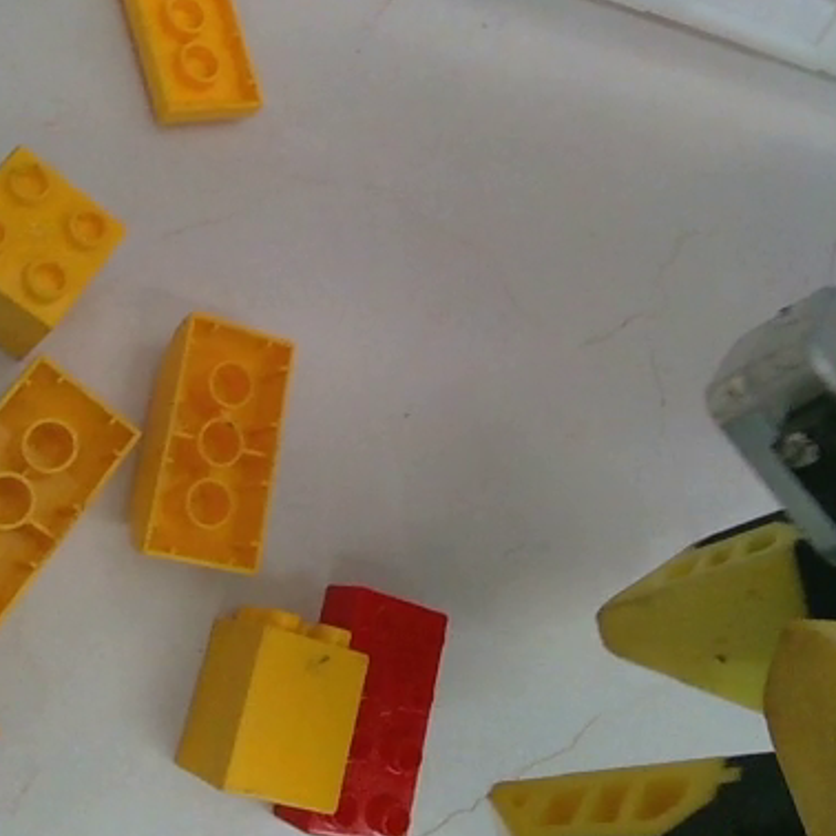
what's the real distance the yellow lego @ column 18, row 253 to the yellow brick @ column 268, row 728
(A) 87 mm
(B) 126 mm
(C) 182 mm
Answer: B
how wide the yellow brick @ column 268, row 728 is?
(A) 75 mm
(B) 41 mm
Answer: B
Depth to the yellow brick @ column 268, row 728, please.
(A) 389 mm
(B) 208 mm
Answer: B
